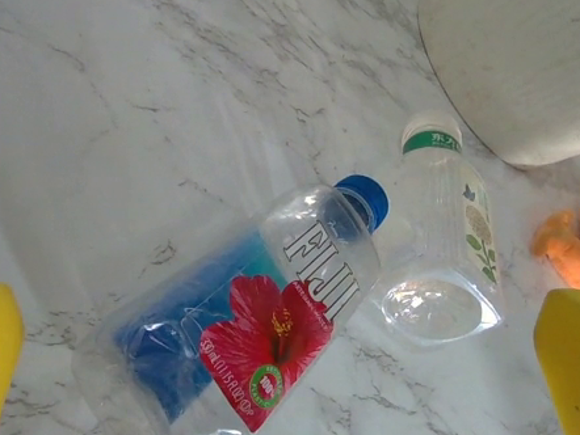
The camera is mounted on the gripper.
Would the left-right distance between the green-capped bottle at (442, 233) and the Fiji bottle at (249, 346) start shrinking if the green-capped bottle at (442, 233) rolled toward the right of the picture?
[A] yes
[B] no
[B]
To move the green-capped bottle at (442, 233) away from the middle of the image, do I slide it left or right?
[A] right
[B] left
[A]
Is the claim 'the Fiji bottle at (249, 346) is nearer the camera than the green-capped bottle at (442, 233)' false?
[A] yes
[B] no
[B]
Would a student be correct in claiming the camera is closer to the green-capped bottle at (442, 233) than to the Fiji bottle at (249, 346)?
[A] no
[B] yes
[A]
